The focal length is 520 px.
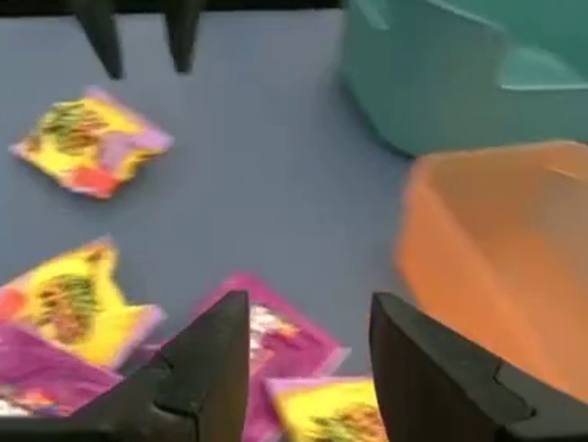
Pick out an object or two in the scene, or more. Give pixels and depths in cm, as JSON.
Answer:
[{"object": "magenta packet", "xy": [271, 337], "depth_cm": 26.1}]

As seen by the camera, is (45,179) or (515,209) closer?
(45,179)

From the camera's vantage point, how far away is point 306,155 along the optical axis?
36.8 cm

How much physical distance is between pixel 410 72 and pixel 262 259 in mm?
154

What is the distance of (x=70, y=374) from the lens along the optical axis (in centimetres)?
22.0

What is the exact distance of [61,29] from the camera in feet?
1.371

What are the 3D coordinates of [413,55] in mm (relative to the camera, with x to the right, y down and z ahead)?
(74, -103, 327)

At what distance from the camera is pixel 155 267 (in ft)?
0.924

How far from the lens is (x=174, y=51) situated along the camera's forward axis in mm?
258

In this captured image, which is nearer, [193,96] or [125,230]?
[125,230]

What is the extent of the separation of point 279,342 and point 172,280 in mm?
67

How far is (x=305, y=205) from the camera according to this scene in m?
0.335

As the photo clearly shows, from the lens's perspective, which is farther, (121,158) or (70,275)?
(121,158)

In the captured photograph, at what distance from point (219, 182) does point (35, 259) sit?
0.119m

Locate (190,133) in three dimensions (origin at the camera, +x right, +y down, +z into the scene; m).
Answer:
(-0.073, -0.062, 0.361)

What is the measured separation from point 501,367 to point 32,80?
0.388 meters

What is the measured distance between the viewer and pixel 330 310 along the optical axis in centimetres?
28.5

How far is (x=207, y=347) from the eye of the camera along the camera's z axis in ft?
0.250
